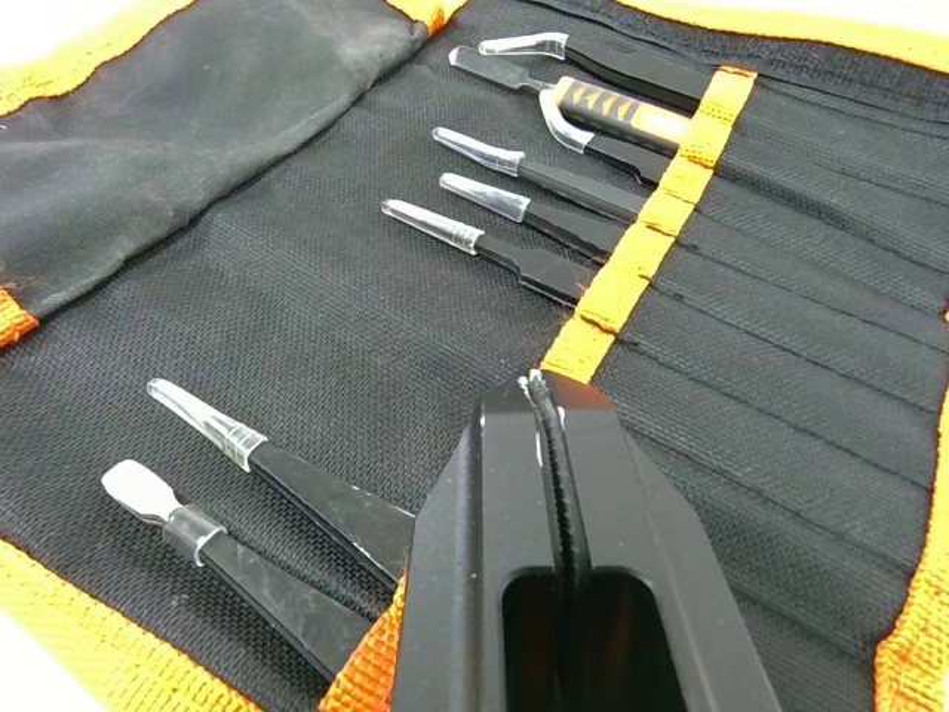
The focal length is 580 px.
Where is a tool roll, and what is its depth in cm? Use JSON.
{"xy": [759, 327], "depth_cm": 11.7}
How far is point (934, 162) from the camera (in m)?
0.142
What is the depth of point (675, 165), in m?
0.143
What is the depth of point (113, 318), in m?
0.113
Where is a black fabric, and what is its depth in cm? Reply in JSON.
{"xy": [232, 82], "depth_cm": 14.6}
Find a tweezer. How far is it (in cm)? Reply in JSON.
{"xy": [657, 77], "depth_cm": 15.7}
